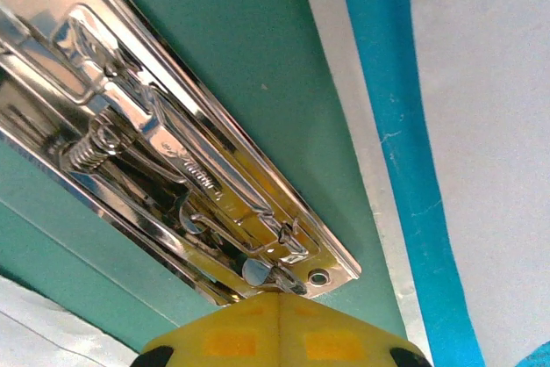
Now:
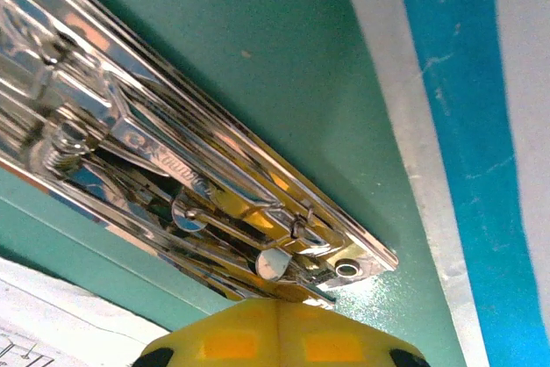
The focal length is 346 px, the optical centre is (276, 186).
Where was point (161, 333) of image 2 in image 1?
[127, 354]
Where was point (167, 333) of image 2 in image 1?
[132, 353]
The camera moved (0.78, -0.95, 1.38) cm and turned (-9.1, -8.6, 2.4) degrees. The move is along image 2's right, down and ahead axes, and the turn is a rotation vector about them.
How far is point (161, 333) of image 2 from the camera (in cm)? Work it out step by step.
Same point in image 1: (127, 354)
Lens distortion: small
Without the rotation = (127, 354) rotated by (9.1, 8.6, -2.4) degrees = (197, 289)
Shift in y = 289 - 333 = -44 px
Pixels from centre = 289 - 186 = 103 px
Depth = (focal length · move down - pixels from centre · move ahead) / shift = (346 · (-0.95) - 103 · 1.38) / (-44) = (-328.7 - 142.14) / (-44) = -470.84 / (-44) = 10.7 cm
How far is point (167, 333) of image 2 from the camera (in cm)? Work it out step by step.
Same point in image 1: (132, 353)
Lens distortion: small
Without the rotation = (132, 353) rotated by (9.1, 8.6, -2.4) degrees = (202, 288)
Shift in y = 288 - 333 = -45 px
Pixels from centre = 288 - 186 = 102 px
Depth = (focal length · move down - pixels from centre · move ahead) / shift = (346 · (-0.95) - 102 · 1.38) / (-45) = (-328.7 - 140.76) / (-45) = -469.46 / (-45) = 10.4 cm
